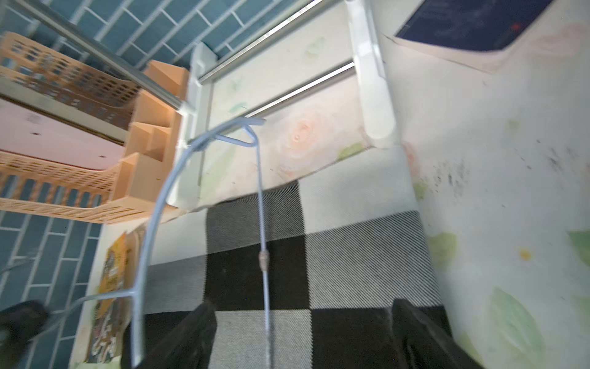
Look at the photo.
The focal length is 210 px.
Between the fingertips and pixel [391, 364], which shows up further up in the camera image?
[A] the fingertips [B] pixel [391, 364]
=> A
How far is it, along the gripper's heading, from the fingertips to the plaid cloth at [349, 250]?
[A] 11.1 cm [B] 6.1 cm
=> A
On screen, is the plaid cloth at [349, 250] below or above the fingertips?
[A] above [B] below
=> A
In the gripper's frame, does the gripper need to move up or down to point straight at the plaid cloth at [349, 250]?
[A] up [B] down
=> B
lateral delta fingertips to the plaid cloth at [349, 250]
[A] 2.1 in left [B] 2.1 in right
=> B
